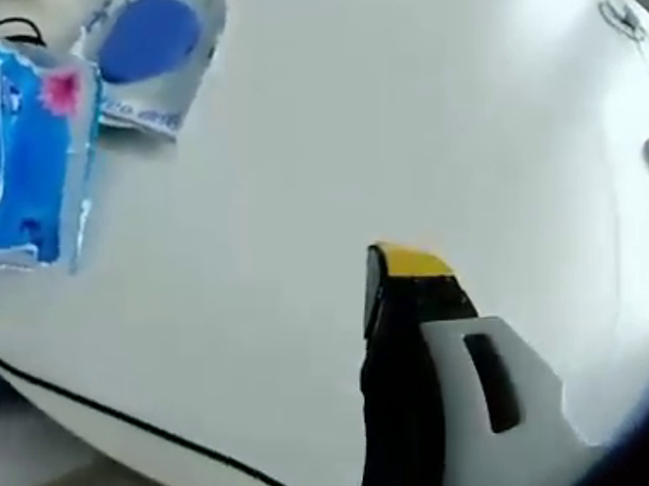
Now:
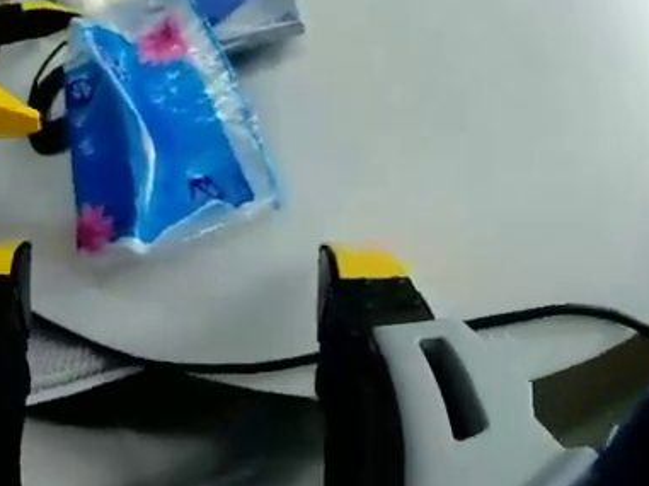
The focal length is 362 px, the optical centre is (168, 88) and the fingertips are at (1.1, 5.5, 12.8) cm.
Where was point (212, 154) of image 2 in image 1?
[45, 208]
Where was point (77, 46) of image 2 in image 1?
out of view
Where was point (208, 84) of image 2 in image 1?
[72, 148]
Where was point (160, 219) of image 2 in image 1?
out of view
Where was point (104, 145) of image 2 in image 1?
out of view
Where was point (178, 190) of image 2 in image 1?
[12, 221]
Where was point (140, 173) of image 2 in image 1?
out of view
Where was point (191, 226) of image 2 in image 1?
[6, 256]
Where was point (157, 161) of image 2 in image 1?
[4, 192]
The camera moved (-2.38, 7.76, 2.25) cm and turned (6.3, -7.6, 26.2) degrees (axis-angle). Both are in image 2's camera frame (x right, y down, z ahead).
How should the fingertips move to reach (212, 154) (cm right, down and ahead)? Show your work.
In image 1: (45, 208)
Lens distortion: too large to triangulate
Estimated depth ≈ 16.6 cm
Right of the camera = (x - centre x) × depth / focal length = (212 - 168) × 16.6 / 362 = 2.0 cm
Down from the camera = (y - centre y) × depth / focal length = (154 - 88) × 16.6 / 362 = 3.0 cm
Offset = (right, down, depth) - fingertips = (2.0, 3.0, 16.6) - (1.1, 5.5, 12.8) = (0.9, -2.5, 3.8) cm
If I closed now, would that point be between the fingertips? no
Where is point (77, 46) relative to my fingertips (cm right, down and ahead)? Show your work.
In image 1: out of view, so can't triangulate
Estimated depth ≈ 19.7 cm
Right of the camera = (x - centre x) × depth / focal length = (77 - 168) × 19.7 / 362 = -5.0 cm
Down from the camera = (y - centre y) × depth / focal length = (46 - 88) × 19.7 / 362 = -2.3 cm
Offset = (right, down, depth) - fingertips = (-5.0, -2.3, 19.7) - (1.1, 5.5, 12.8) = (-6.1, -7.8, 6.9) cm
If I closed now, would that point be between the fingertips? no
